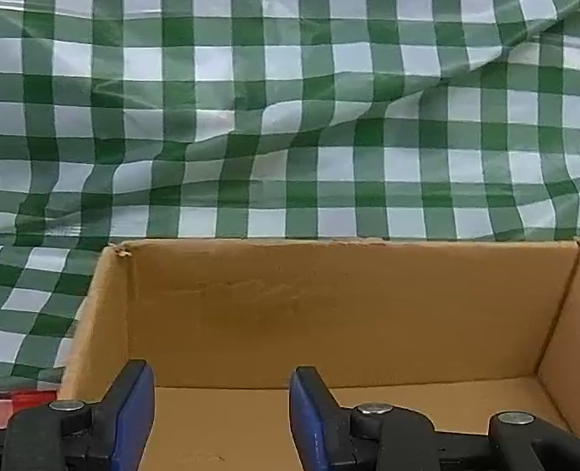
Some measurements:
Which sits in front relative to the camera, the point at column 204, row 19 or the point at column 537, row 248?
the point at column 537, row 248
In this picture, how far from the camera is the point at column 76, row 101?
51.2 centimetres
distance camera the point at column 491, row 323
37.6 centimetres
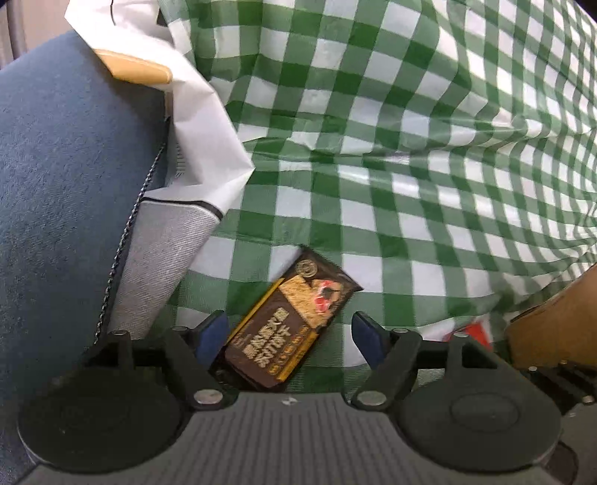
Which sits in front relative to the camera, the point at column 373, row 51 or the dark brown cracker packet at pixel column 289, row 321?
the dark brown cracker packet at pixel column 289, row 321
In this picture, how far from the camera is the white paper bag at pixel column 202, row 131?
16.1 centimetres
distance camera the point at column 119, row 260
15.9 centimetres
